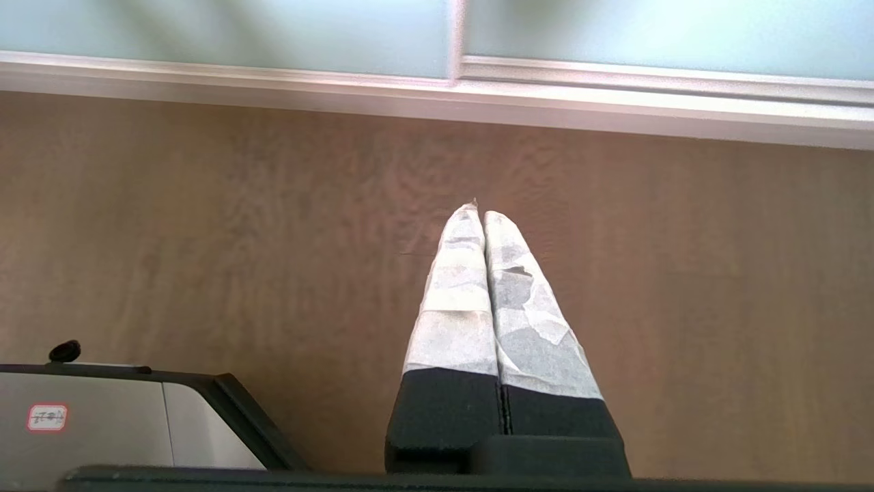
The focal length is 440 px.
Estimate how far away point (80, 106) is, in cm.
72.2
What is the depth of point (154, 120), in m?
0.72
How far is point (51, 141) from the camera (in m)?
0.71
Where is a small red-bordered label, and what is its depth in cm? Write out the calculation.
Pixel: (46, 415)
Opposite edges: (28, 417), (67, 417)
Apparent size = 67 - 28 = 39 px
Real size ≈ 3.2 cm
Distance from the camera = focal length * real size / apparent size = 440 * 3.2 / 39 = 36.1 cm
